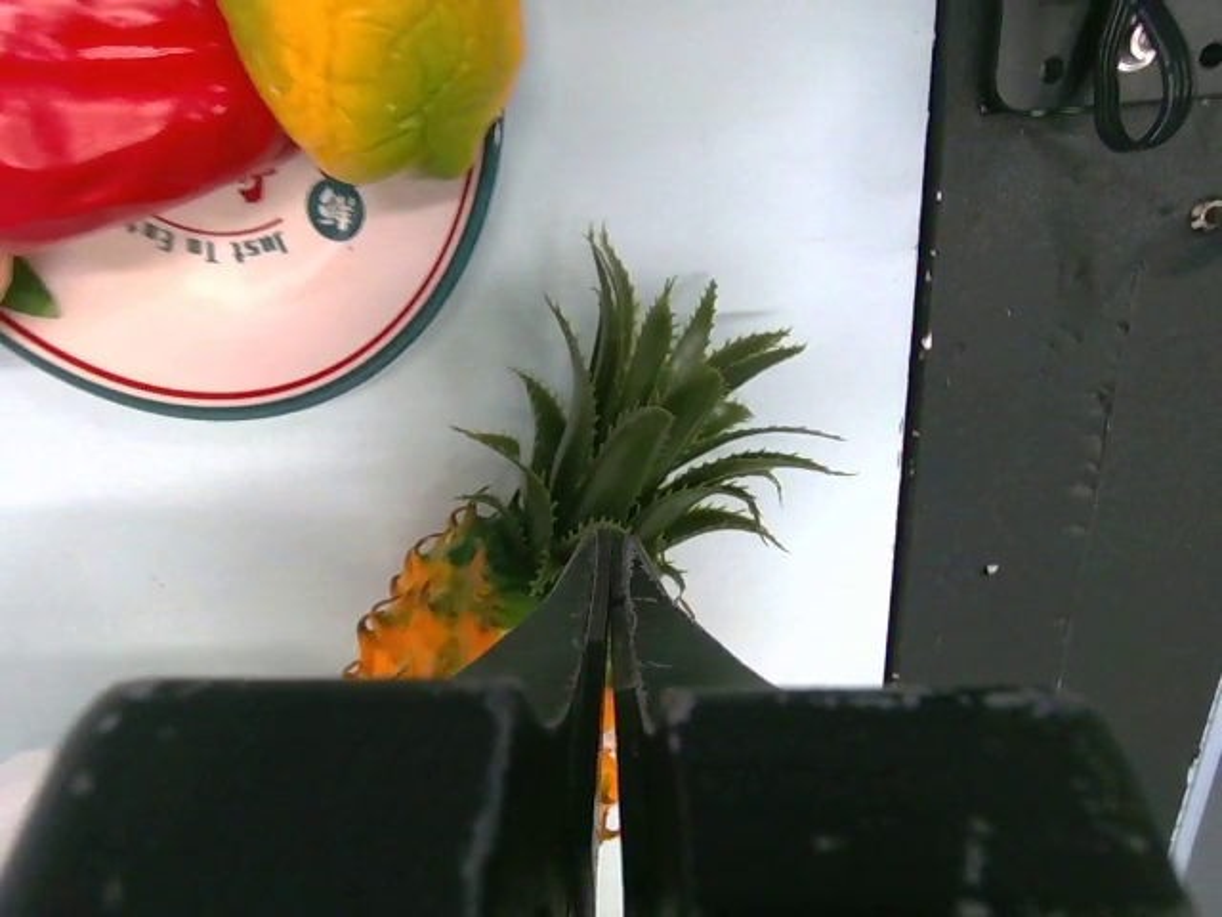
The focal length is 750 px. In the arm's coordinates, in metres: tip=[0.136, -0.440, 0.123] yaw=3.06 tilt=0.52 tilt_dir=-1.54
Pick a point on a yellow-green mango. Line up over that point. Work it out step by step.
Yellow-green mango: at (384, 79)
Where the gripper would land: (626, 446)
Offset right in the picture ≈ -0.047 m
Offset up in the picture ≈ 0.091 m
Picture right, in the arm's axes = (cos(yaw), sin(yaw)) = (cos(3.06), sin(3.06)) = (-0.997, 0.082)
Picture up, in the arm's axes = (-sin(yaw), cos(yaw)) = (-0.082, -0.997)
Move = offset right × picture right + offset up × picture up = -0.047 × (-0.997, 0.082) + 0.091 × (-0.082, -0.997) = (0.039, -0.095) m
Target = tip + move = (0.136, -0.440) + (0.039, -0.095) = (0.175, -0.535) m
Distance to move = √(0.039² + (-0.095)²) = 0.103 m
Lined up already (within 0.02 m)? 0.103 ≥ 0.02, so no
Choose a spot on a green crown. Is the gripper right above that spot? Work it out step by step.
Green crown: at (640, 430)
Where the gripper would land: (626, 446)
Offset right in the picture ≈ 0.004 m
Offset up in the picture ≈ 0.004 m
Picture right, in the arm's axes = (cos(yaw), sin(yaw)) = (cos(3.06), sin(3.06)) = (-0.997, 0.082)
Picture up, in the arm's axes = (-sin(yaw), cos(yaw)) = (-0.082, -0.997)
Move = offset right × picture right + offset up × picture up = 0.004 × (-0.997, 0.082) + 0.004 × (-0.082, -0.997) = (-0.004, -0.004) m
Target = tip + move = (0.136, -0.440) + (-0.004, -0.004) = (0.132, -0.444) m
Distance to move = √((-0.004)² + (-0.004)²) = 0.006 m
Lined up (within 0.02 m)? 0.006 < 0.02, so yes
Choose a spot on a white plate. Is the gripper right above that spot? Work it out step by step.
White plate: at (289, 392)
Where the gripper would land: (626, 446)
Offset right in the picture ≈ -0.110 m
Offset up in the picture ≈ 0.008 m
Picture right, in the arm's axes = (cos(yaw), sin(yaw)) = (cos(3.06), sin(3.06)) = (-0.997, 0.082)
Picture up, in the arm's axes = (-sin(yaw), cos(yaw)) = (-0.082, -0.997)
Move = offset right × picture right + offset up × picture up = -0.110 × (-0.997, 0.082) + 0.008 × (-0.082, -0.997) = (0.109, -0.017) m
Target = tip + move = (0.136, -0.440) + (0.109, -0.017) = (0.245, -0.457) m
Distance to move = √(0.109² + (-0.017)²) = 0.110 m
Lined up (within 0.02 m)? 0.110 ≥ 0.02, so no
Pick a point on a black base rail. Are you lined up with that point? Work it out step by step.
Black base rail: at (1070, 383)
Where the gripper would land: (626, 446)
Offset right in the picture ≈ 0.141 m
Offset up in the picture ≈ 0.009 m
Picture right, in the arm's axes = (cos(yaw), sin(yaw)) = (cos(3.06), sin(3.06)) = (-0.997, 0.082)
Picture up, in the arm's axes = (-sin(yaw), cos(yaw)) = (-0.082, -0.997)
Move = offset right × picture right + offset up × picture up = 0.141 × (-0.997, 0.082) + 0.009 × (-0.082, -0.997) = (-0.141, 0.003) m
Target = tip + move = (0.136, -0.440) + (-0.141, 0.003) = (-0.005, -0.437) m
Distance to move = √((-0.141)² + 0.003²) = 0.141 m
Lined up (within 0.02 m)? 0.141 ≥ 0.02, so no
